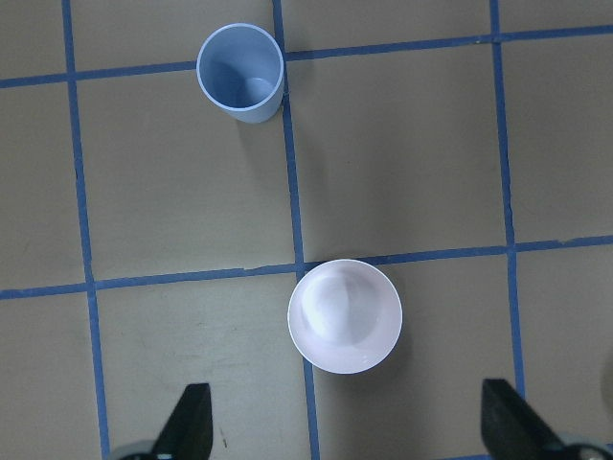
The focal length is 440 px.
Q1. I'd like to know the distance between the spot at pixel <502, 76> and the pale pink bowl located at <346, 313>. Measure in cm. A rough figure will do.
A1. roughly 32 cm

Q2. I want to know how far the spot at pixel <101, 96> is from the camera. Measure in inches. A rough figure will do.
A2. roughly 20 in

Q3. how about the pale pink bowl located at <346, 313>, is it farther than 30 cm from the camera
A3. yep

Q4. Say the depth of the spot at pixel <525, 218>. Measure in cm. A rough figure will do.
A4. roughly 50 cm

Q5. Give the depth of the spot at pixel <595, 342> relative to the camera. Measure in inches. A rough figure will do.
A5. roughly 20 in

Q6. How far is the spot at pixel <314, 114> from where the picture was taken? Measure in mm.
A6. roughly 503 mm

